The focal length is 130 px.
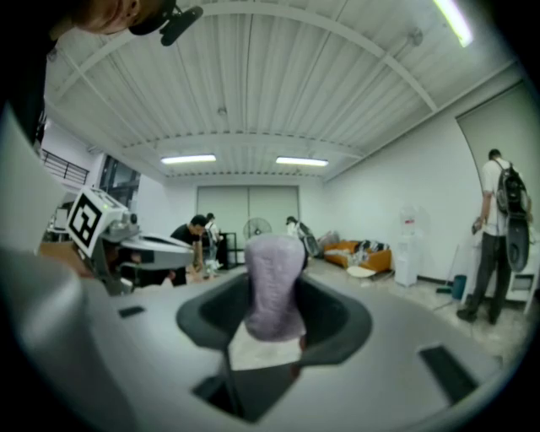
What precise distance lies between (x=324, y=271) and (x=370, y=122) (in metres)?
3.480

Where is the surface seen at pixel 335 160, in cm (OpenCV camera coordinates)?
(183.7, -150.2, 336.4)

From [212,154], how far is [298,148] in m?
1.744

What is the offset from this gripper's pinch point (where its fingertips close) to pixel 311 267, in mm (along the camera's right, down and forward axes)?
(1113, 1560, 3249)

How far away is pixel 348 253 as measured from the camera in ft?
9.438

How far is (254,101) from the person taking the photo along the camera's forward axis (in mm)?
1476

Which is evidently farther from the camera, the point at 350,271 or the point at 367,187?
the point at 367,187

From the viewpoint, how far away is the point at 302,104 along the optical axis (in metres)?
1.539

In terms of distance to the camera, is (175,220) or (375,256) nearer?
(375,256)

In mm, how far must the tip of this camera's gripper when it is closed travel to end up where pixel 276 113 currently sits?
2299

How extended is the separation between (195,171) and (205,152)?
1.321 m

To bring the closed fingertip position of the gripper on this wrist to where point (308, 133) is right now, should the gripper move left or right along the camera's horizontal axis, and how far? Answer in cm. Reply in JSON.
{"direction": "right", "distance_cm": 71.1}

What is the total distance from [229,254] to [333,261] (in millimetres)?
3196

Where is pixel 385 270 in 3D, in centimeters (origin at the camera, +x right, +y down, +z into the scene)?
(251.1, 132.1, 212.5)

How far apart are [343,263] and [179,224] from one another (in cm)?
522.8

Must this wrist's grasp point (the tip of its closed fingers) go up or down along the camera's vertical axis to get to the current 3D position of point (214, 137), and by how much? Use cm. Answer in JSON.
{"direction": "up", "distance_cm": 146.5}

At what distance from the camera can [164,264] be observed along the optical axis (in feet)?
0.431

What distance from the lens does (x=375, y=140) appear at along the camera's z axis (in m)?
2.147

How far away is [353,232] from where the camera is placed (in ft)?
10.702

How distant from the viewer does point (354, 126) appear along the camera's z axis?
1889 millimetres

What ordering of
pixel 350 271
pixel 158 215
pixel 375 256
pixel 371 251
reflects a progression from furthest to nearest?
pixel 158 215 > pixel 371 251 > pixel 375 256 > pixel 350 271

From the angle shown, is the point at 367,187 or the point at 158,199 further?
the point at 158,199

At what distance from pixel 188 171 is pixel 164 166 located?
778 mm

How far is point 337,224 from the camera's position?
403.9cm

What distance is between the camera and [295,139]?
7.640ft

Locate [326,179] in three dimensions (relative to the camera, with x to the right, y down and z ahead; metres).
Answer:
(1.974, -1.203, 4.427)

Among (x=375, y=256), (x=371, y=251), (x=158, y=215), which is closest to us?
(x=375, y=256)
